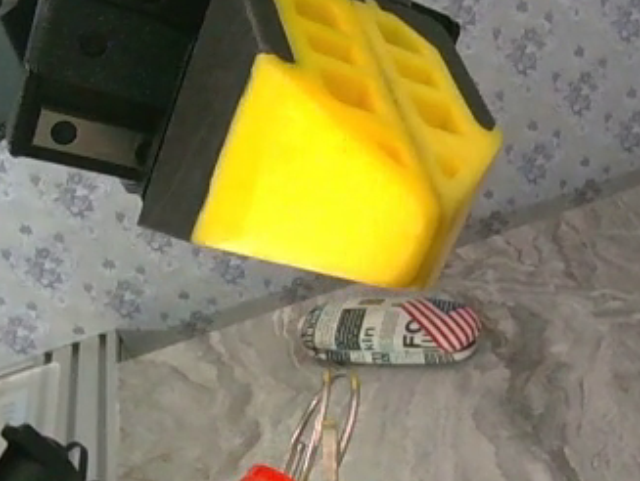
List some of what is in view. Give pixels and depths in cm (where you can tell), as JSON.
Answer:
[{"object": "metal keyring", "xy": [329, 438]}, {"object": "flag", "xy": [392, 329], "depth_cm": 65.5}]

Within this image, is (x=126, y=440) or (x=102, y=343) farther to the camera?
(x=102, y=343)

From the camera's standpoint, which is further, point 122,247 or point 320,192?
point 122,247

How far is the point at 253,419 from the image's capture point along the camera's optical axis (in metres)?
0.66

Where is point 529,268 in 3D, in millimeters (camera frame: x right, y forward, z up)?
(201, 734, -27)

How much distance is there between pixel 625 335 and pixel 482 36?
0.32 m

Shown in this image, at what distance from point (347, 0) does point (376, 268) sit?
6.3 centimetres

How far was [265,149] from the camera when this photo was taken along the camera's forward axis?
0.394 feet

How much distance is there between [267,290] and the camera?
83.5cm

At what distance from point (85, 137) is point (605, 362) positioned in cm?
53.7

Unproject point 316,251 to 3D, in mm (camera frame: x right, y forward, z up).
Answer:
(-1, 120, -2)

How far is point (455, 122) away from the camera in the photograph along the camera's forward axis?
5.46 inches

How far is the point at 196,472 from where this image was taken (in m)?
0.62

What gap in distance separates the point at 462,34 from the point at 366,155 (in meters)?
0.67

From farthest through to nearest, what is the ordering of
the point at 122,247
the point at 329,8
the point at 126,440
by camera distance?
the point at 122,247, the point at 126,440, the point at 329,8

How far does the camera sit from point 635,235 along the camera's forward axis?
73.9 cm

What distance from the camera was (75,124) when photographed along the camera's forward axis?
17.4cm

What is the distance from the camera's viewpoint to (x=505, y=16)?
74.4 cm
